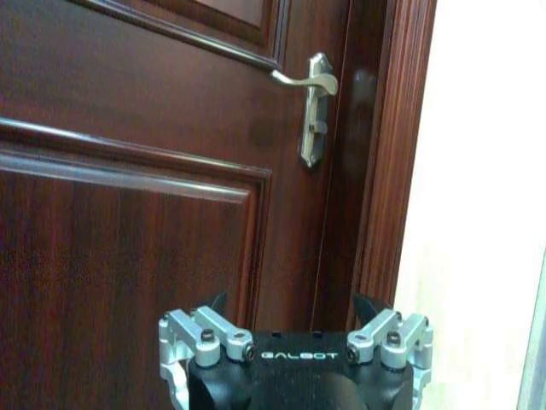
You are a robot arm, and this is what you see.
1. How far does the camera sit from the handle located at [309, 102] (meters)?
I'd say 0.479 meters.
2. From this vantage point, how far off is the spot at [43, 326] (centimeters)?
Estimated at 37.7 centimeters.
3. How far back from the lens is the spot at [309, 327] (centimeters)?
Its depth is about 53.6 centimeters.
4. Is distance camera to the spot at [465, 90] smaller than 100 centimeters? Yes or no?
yes
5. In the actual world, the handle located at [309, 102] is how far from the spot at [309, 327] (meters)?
I get 0.315 meters.
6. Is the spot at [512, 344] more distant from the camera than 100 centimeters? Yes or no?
no
